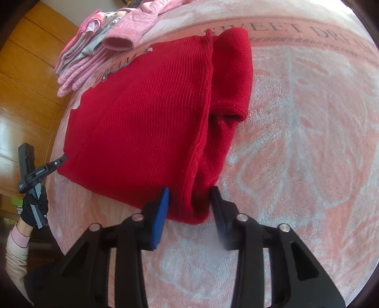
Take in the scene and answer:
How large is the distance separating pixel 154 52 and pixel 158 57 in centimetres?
4.0

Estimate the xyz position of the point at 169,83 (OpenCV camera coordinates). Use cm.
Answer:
(-2.3, -8.0, 14.6)

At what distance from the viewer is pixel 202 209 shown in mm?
117

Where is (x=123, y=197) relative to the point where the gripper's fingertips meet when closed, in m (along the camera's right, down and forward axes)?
(-0.074, 0.009, 0.013)

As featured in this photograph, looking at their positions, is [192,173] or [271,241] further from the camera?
[192,173]

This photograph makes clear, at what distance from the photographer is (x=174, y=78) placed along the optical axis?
14.5cm

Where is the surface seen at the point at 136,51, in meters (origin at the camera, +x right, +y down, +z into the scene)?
(-0.138, -0.270, 0.285)

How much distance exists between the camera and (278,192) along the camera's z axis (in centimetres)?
10.0

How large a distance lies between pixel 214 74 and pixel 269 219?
0.153 meters

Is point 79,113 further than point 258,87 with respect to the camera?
Yes

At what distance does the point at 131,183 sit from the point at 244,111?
0.125m

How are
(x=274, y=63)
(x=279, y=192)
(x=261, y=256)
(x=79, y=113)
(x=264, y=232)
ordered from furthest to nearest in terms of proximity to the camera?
1. (x=79, y=113)
2. (x=274, y=63)
3. (x=279, y=192)
4. (x=264, y=232)
5. (x=261, y=256)

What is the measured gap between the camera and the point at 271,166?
0.108 meters

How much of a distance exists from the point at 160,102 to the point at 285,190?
14.2cm

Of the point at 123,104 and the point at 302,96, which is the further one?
the point at 123,104

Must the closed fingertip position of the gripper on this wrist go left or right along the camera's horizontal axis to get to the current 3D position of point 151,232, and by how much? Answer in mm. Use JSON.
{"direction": "left", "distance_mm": 22}

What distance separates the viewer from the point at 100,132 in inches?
6.25

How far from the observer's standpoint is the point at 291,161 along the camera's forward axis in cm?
10.1

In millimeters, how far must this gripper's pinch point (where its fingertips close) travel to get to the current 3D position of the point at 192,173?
25

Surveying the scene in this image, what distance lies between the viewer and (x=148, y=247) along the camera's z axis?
2.47 inches

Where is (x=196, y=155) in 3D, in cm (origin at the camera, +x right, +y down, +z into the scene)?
(0.5, 0.0, 12.0)

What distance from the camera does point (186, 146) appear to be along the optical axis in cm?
12.4

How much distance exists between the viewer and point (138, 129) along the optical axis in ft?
0.471

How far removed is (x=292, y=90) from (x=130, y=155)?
182 mm

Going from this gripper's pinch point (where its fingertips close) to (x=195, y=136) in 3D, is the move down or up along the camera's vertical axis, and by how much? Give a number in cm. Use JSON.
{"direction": "up", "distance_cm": 5.3}

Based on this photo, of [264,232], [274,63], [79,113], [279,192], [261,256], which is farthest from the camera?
[79,113]
